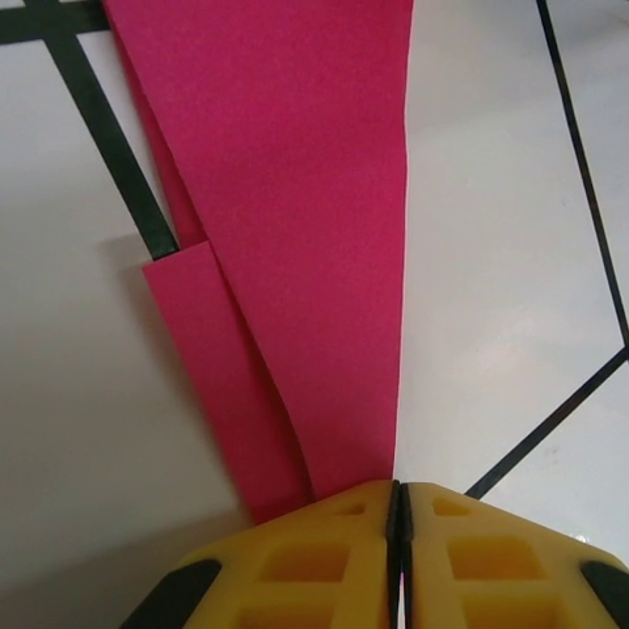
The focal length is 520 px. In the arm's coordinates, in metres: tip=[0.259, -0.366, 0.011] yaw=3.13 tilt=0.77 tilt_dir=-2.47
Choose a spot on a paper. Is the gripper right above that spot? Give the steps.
Paper: at (302, 198)
Going straight down, the gripper lands at: (388, 500)
Gap right in the image ≈ -0.019 m
Gap up in the image ≈ 0.053 m
Image right, in the arm's axes = (cos(yaw), sin(yaw)) = (cos(3.13), sin(3.13)) = (-1.000, 0.012)
Image up, in the arm's axes = (-sin(yaw), cos(yaw)) = (-0.012, -1.000)
Move = gap right * image right + gap up * image up = -0.019 * (-1.000, 0.012) + 0.053 * (-0.012, -1.000) = (0.018, -0.053) m
Goal = tip + move = (0.259, -0.366) + (0.018, -0.053) = (0.277, -0.419) m
Distance to move = sqrt(0.018^2 + (-0.053)^2) = 0.056 m
Lined up (within 0.02 m)? 0.056 >= 0.02, so no
